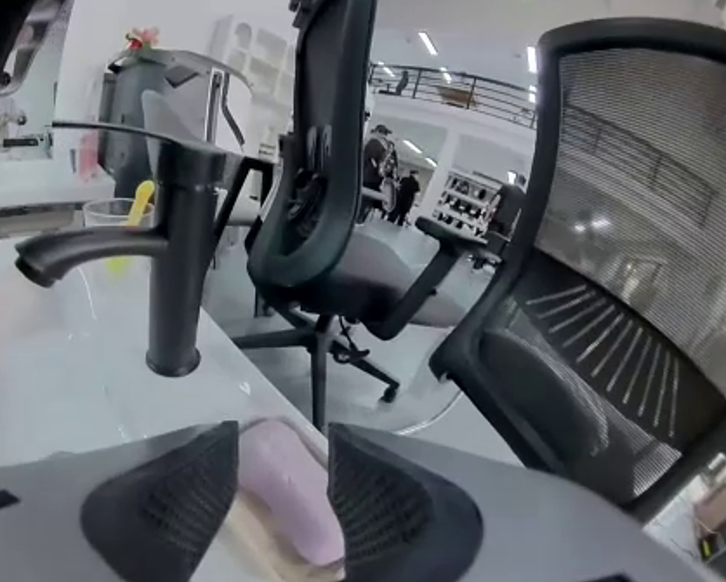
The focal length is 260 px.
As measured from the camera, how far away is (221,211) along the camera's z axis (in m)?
0.700

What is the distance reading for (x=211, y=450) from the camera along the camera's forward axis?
0.234 feet

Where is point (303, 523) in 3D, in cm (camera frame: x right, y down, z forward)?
(-2.4, 12.6, 11.1)

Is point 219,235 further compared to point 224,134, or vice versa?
point 224,134

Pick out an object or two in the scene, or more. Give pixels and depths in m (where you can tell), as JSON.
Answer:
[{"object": "faucet", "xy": [174, 264], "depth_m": 0.137}, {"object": "beige soap dish", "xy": [282, 563]}]

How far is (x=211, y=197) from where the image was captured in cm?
13.4

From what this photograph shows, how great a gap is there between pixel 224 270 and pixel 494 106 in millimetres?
5337

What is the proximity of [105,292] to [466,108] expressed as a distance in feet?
19.199

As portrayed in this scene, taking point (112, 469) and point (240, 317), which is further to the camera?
point (240, 317)

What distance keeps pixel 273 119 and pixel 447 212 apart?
372.4cm

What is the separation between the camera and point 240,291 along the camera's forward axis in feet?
3.633

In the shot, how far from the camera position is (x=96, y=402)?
123 millimetres

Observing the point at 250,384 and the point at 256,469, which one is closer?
the point at 256,469

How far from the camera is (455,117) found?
446.8 centimetres

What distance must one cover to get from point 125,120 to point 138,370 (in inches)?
50.98

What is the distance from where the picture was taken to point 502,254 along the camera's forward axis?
46.5 centimetres

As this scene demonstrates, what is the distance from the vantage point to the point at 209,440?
7.6 centimetres

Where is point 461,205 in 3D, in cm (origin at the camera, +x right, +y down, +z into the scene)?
(188.7, -157.1, 496.2)
